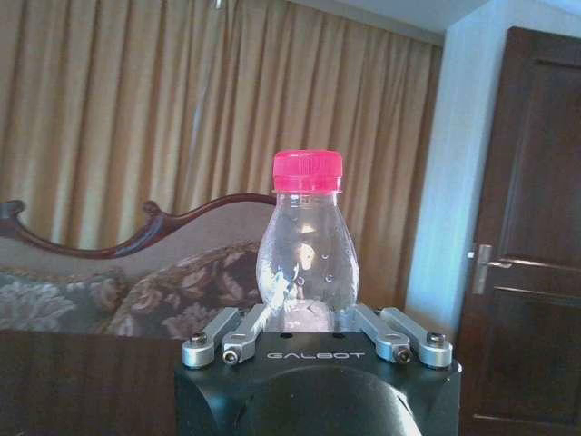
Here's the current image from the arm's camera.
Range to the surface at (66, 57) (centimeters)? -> 198.9 cm
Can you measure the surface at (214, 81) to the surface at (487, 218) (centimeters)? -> 171.7 cm
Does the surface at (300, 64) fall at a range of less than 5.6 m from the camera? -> yes
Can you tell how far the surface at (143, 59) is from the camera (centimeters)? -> 208.5 cm
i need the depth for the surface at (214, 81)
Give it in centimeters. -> 219.1 cm
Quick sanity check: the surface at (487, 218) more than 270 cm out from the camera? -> no
